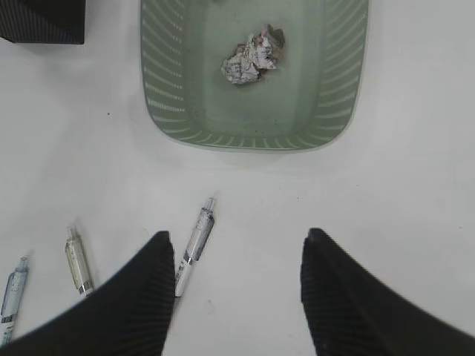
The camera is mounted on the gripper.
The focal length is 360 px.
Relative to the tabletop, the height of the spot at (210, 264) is 0.0 inches.
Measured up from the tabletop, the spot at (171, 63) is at 1.3 inches.
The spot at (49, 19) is 2.4 inches above the tabletop.
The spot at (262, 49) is 1.0 inches above the tabletop.
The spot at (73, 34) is 0.9 inches above the tabletop.
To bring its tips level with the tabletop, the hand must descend 8.7 inches.
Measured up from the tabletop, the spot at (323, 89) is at 0.8 inches.
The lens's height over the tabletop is 13.4 inches.
